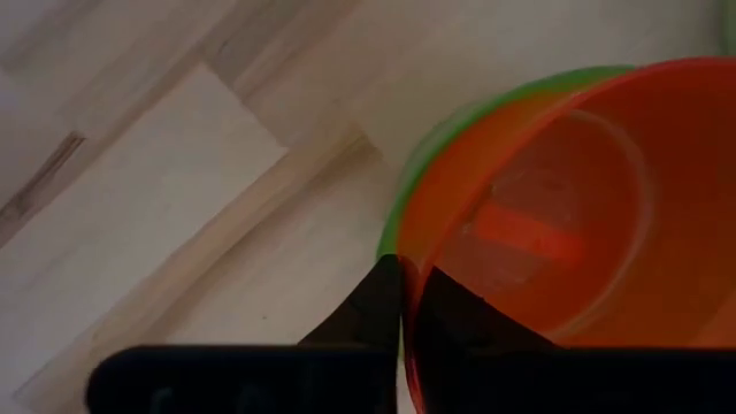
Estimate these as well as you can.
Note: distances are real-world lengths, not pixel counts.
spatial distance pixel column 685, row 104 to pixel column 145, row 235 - 18.5 centimetres
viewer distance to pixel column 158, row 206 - 14.1 centimetres
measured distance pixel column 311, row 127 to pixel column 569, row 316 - 11.9 centimetres
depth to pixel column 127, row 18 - 11.7 centimetres
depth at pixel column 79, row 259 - 14.6 centimetres
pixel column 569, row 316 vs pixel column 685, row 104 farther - pixel column 569, row 316
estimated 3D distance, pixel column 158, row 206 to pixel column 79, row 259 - 4.1 centimetres
